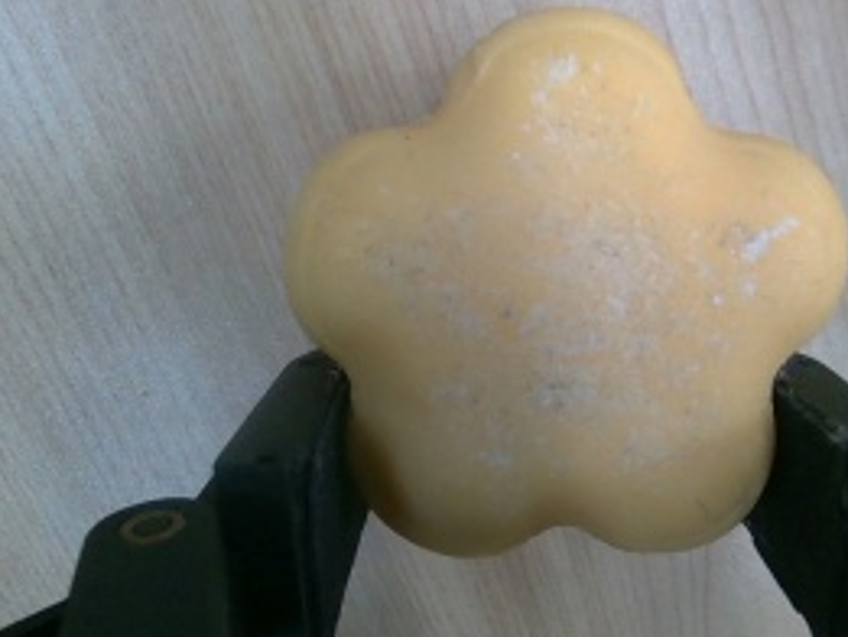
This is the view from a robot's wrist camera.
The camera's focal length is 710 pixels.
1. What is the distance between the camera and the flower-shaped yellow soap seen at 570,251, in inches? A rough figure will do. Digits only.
3
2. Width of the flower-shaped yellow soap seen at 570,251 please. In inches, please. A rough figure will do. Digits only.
2
